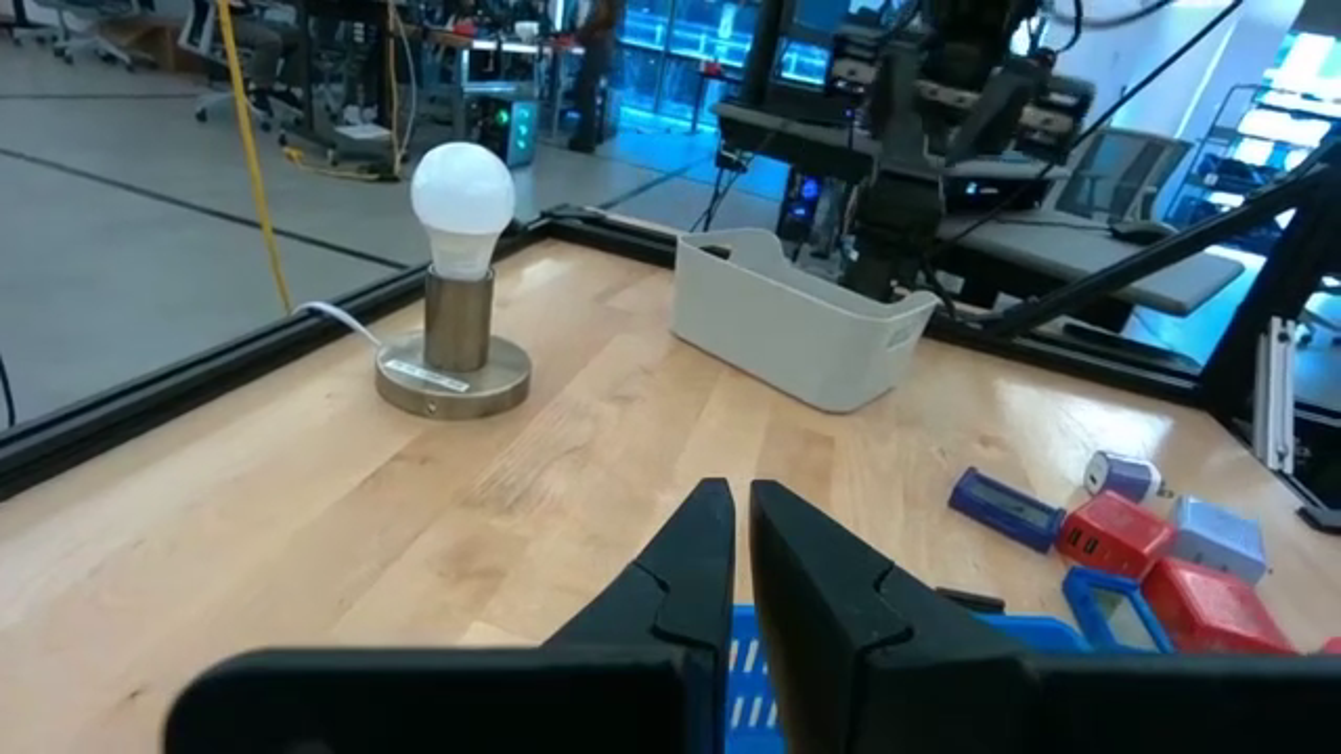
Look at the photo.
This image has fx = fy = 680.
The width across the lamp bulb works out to 5.6 centimeters.
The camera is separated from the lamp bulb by 38.0 centimeters.
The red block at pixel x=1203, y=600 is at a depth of 34.2 centimeters.
